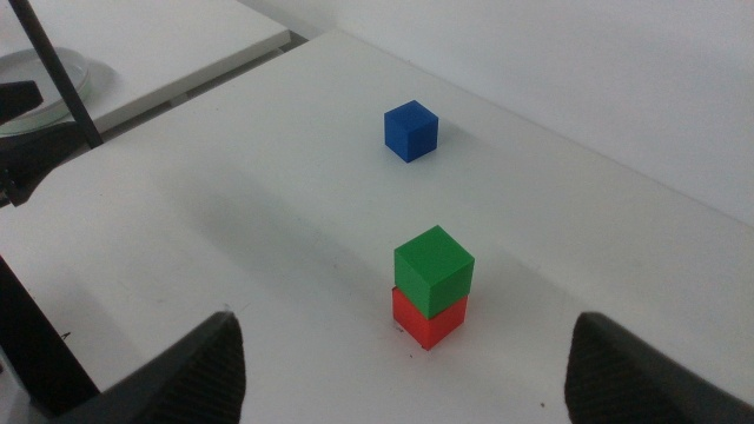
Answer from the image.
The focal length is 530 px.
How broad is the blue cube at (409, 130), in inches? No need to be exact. It's about 3 inches across.
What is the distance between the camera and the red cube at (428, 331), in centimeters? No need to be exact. Around 48 centimeters.
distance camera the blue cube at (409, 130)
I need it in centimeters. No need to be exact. 66 centimeters, roughly.
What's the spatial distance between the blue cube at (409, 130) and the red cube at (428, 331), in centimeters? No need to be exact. About 27 centimeters, straight-line.
